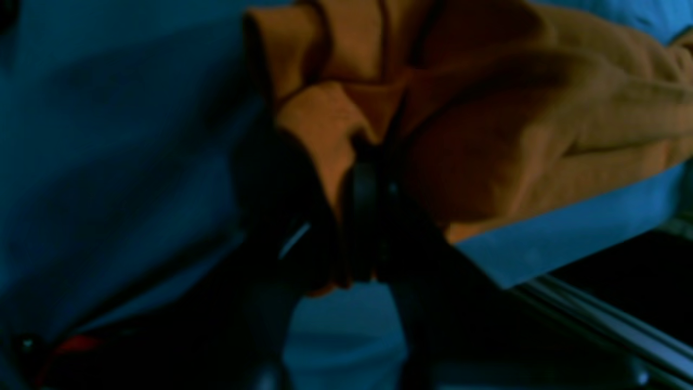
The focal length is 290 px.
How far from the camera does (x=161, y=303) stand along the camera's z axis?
0.10 meters

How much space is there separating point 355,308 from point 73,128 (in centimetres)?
12.7

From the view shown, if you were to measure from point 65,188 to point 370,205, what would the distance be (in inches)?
3.36

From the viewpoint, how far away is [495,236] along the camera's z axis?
18.0 centimetres

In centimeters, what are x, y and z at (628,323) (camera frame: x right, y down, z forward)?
(26.4, 12.0, 27.6)

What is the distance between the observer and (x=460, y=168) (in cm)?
11.4

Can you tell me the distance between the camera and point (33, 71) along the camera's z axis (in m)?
0.07

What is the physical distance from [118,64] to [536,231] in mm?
231

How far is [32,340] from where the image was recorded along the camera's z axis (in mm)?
87

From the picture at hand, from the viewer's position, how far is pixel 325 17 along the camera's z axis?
9.2 centimetres

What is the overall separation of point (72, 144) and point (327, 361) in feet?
0.45

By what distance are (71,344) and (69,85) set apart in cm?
7.9

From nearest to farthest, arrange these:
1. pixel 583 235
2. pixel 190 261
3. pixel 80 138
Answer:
1. pixel 80 138
2. pixel 190 261
3. pixel 583 235

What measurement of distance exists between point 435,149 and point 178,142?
0.09 m

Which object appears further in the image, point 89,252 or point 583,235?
point 583,235

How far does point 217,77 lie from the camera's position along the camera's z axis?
0.287 ft

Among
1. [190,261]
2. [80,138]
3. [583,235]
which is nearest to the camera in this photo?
[80,138]

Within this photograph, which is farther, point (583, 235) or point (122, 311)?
point (583, 235)

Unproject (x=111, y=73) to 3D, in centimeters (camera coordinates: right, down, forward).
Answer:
(-6.3, -3.3, 7.6)

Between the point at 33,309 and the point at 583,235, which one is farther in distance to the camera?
the point at 583,235

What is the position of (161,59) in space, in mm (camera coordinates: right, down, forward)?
(-52, -38, 80)

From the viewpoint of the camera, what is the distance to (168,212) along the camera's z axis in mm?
94

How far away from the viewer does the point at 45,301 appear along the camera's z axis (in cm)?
8.6
